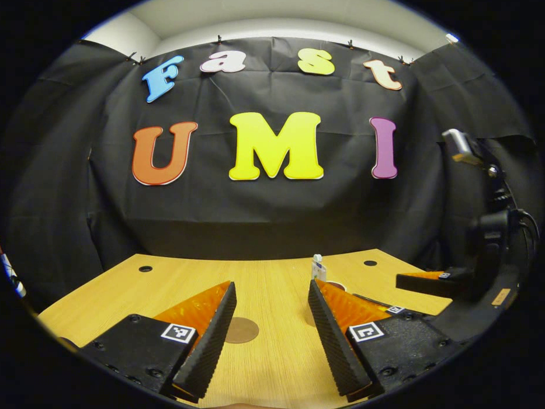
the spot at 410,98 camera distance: 634 millimeters
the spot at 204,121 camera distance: 637 millimeters
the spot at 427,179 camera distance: 661 millimeters
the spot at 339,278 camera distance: 508 millimeters
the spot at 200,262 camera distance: 629 millimeters
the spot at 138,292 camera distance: 358 millimeters
